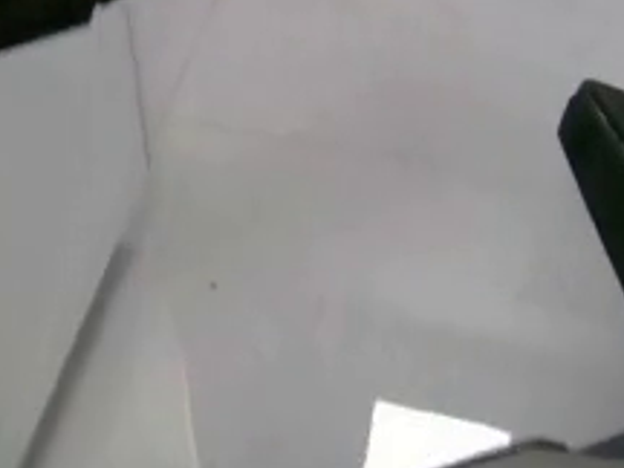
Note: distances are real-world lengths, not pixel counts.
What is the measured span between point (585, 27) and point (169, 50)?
52.0cm

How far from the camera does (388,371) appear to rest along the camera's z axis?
38.37 inches

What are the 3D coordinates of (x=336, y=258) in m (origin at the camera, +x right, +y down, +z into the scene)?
(0.022, 0.025, 1.043)

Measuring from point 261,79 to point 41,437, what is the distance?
0.52 m

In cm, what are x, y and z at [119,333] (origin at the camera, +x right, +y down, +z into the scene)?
(-20.2, 10.4, 98.0)

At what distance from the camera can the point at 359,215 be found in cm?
107.5

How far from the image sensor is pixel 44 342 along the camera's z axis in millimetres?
787

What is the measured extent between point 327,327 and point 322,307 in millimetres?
24

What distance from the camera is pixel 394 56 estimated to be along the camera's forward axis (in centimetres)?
121.1

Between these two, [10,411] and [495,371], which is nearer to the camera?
[10,411]

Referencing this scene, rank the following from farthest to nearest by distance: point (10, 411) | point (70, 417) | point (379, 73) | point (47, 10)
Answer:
point (379, 73) > point (70, 417) > point (10, 411) > point (47, 10)

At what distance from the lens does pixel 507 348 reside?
0.99 m

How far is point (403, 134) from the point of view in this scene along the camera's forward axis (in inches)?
44.85

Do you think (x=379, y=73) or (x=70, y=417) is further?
(x=379, y=73)

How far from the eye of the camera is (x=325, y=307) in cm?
100.9

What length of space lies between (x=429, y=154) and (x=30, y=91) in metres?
0.56

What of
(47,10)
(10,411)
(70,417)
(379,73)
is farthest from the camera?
(379,73)

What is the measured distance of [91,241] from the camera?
84.8 cm

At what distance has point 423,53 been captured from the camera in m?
1.21

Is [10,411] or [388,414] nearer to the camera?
[10,411]

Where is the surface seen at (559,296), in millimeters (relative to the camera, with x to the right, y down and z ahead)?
(245, 62, 1030)

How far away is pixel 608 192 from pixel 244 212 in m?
0.95

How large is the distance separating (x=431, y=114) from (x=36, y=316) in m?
0.58
